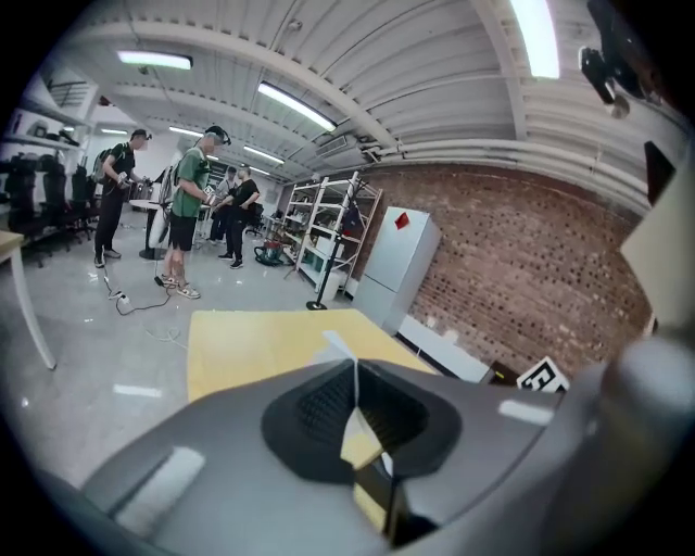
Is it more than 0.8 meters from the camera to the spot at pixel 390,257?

Yep.

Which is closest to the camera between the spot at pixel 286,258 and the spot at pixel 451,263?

The spot at pixel 451,263.

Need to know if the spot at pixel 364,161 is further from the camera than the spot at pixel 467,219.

Yep.

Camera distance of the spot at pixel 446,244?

1.81 meters.

